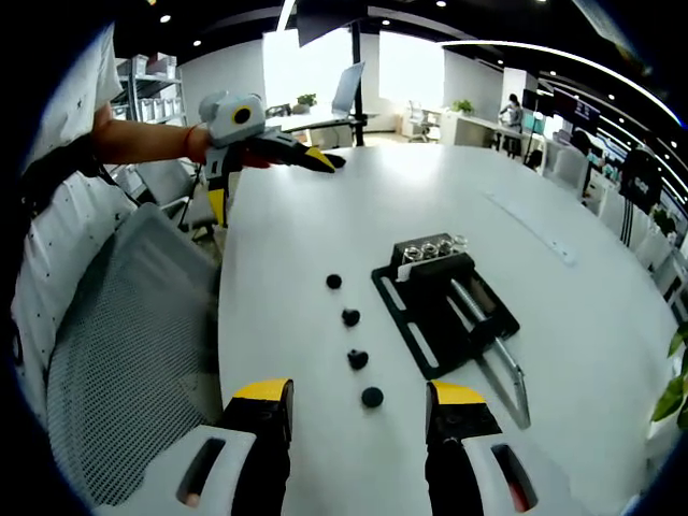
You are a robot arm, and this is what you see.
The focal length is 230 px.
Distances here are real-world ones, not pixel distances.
Distance, the point at column 471, row 177 to the point at column 333, row 403? Tell me briefly.
Roughly 652 mm.

Distance, the point at column 415, row 200 to the vise at column 446, row 305? Tell me briefly.
Roughly 270 mm.

Distance, the point at column 424, row 91 to the point at column 540, row 223? Tell me briefly.
Roughly 5206 mm.

Distance, the point at column 295, row 328 to the point at column 397, row 367? Tell me briefly.
Roughly 114 mm.

depth from camera for the vise at column 446, row 305
Tell me briefly.
Somewhere near 241 mm.

Which of the point at column 333, row 403 and the point at column 295, row 328 is the camera farther from? Tell me briefly.
The point at column 295, row 328 is further.

Which of the point at column 424, row 91 and the point at column 397, row 367 is at the greater distance from the camera? Tell me briefly.
The point at column 424, row 91 is further away.

